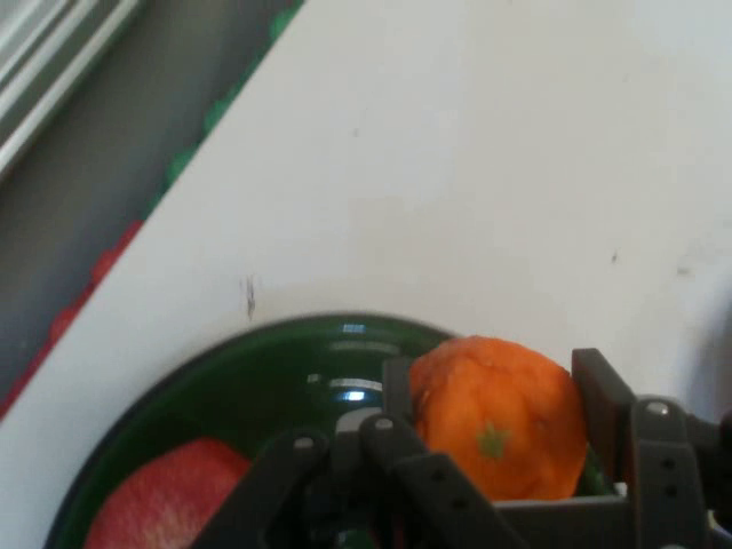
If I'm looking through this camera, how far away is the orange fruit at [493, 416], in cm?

The depth is 16.5 cm.

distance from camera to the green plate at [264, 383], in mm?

I'd estimate 282 mm.

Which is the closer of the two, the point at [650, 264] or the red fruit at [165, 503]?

Pretty sure it's the red fruit at [165, 503].

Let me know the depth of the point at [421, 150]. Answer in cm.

Estimated at 32.6 cm.

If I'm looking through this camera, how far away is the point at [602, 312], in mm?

Looks like 302 mm.

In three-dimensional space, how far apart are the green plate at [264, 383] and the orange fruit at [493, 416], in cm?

About 13.8 cm.

